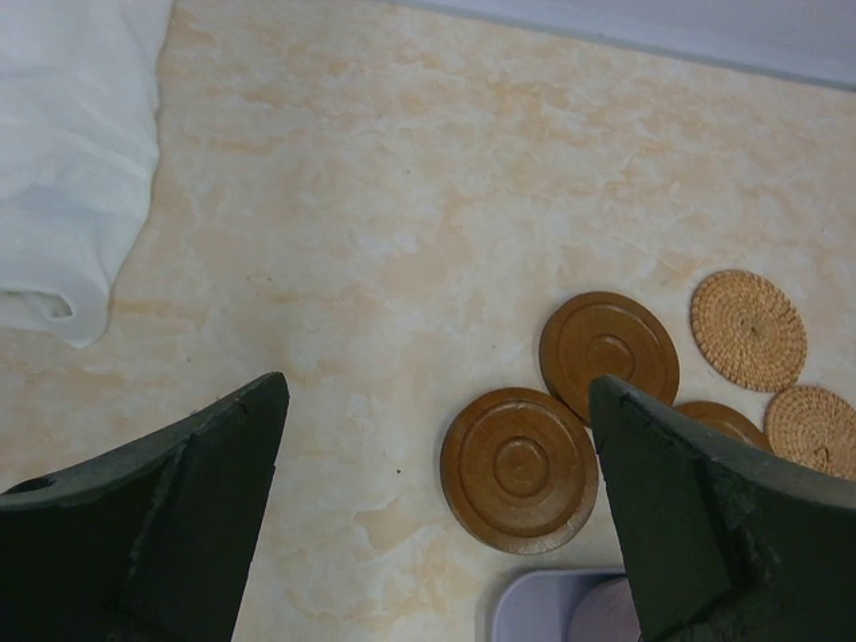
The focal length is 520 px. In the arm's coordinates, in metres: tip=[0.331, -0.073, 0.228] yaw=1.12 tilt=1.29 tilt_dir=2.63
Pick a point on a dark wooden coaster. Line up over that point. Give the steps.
Dark wooden coaster: pixel (712, 413)
Spot straight below the gripper: (379, 480)
Gap right in the image: about 0.245 m
Gap up in the image: about 0.051 m
Image right, in the arm's axes = (cos(yaw), sin(yaw)) = (cos(1.12), sin(1.12)) = (0.436, 0.900)
Image up, in the arm's axes = (-sin(yaw), cos(yaw)) = (-0.900, 0.436)
Move = gap right * image right + gap up * image up = 0.245 * (0.436, 0.900) + 0.051 * (-0.900, 0.436) = (0.061, 0.243) m
Target = tip + move = (0.331, -0.073) + (0.061, 0.243) = (0.392, 0.170) m
Length of the move = sqrt(0.061^2 + 0.243^2) = 0.251 m
Already lined up (within 0.02 m)? 0.251 >= 0.02, so no
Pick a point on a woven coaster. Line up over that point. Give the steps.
Woven coaster: pixel (746, 327)
Spot straight below the gripper: (379, 480)
Gap right in the image: about 0.299 m
Gap up in the image: about 0.128 m
Image right, in the arm's axes = (cos(yaw), sin(yaw)) = (cos(1.12), sin(1.12)) = (0.436, 0.900)
Image up, in the arm's axes = (-sin(yaw), cos(yaw)) = (-0.900, 0.436)
Move = gap right * image right + gap up * image up = 0.299 * (0.436, 0.900) + 0.128 * (-0.900, 0.436) = (0.015, 0.325) m
Target = tip + move = (0.331, -0.073) + (0.015, 0.325) = (0.346, 0.252) m
Length of the move = sqrt(0.015^2 + 0.325^2) = 0.325 m
Already lined up (within 0.02 m)? 0.325 >= 0.02, so no
